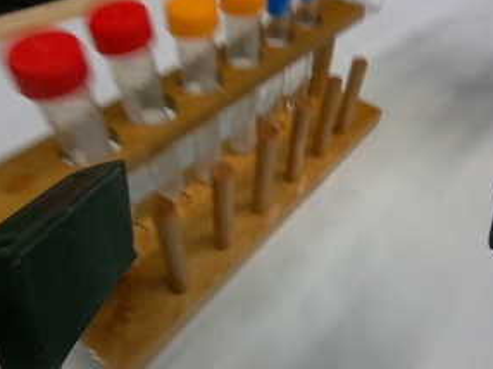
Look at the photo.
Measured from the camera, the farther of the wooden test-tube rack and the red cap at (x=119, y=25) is the wooden test-tube rack.
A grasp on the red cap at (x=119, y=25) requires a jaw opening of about 18 mm.
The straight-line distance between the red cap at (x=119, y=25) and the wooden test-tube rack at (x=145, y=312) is 124 mm.
